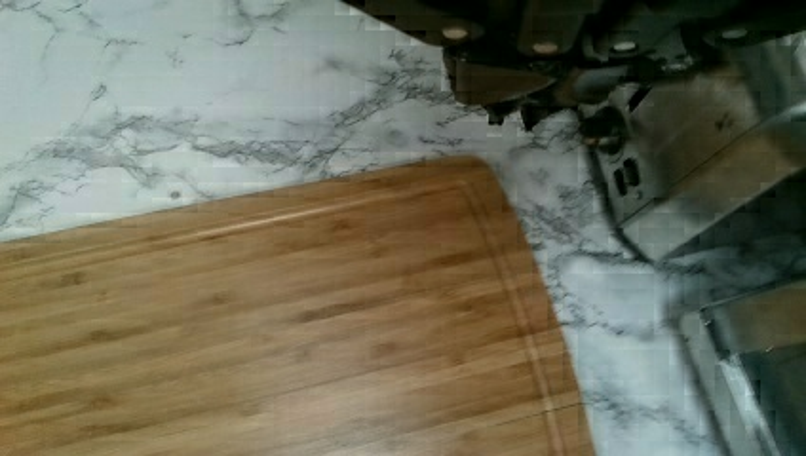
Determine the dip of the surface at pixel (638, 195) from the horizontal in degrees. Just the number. 86
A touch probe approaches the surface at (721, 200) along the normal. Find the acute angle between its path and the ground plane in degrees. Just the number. 5
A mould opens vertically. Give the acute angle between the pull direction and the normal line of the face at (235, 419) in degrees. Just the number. 1
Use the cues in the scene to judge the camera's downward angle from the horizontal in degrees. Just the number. 73
